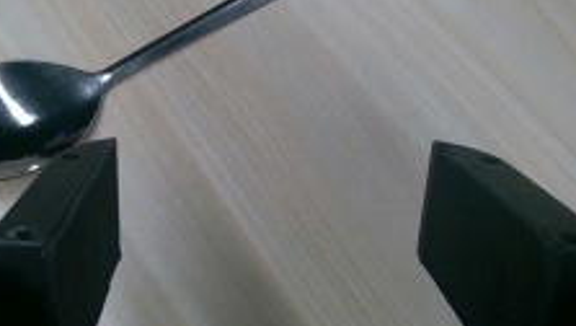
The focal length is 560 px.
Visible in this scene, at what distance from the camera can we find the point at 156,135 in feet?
0.525

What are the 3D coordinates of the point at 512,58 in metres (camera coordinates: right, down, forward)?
(0.068, -0.032, 0.181)

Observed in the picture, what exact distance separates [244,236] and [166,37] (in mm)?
64

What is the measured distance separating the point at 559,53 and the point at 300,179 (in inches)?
3.58

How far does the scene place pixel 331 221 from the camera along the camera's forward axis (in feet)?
0.531

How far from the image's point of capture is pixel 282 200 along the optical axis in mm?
161

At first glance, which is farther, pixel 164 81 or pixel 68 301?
pixel 164 81

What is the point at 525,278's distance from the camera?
0.079 meters

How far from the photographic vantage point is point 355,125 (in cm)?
16.9

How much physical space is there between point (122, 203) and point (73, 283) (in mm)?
83

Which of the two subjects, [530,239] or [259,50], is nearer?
[530,239]

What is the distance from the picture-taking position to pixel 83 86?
6.20 inches

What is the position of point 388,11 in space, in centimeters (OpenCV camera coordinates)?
(3.1, -4.7, 17.9)

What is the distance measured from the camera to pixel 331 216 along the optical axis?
0.533 ft

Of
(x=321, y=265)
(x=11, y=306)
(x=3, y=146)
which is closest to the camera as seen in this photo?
(x=11, y=306)

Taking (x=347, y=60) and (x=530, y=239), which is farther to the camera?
(x=347, y=60)

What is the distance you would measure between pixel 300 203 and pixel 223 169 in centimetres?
2.4

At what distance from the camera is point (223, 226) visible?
6.20 inches

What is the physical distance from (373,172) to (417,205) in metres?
0.015

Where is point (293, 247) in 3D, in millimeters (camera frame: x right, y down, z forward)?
(1, 23, 159)

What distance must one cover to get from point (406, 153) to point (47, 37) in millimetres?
113

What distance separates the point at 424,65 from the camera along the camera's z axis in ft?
0.578

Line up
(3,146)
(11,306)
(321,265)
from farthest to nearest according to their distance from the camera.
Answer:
(321,265) → (3,146) → (11,306)
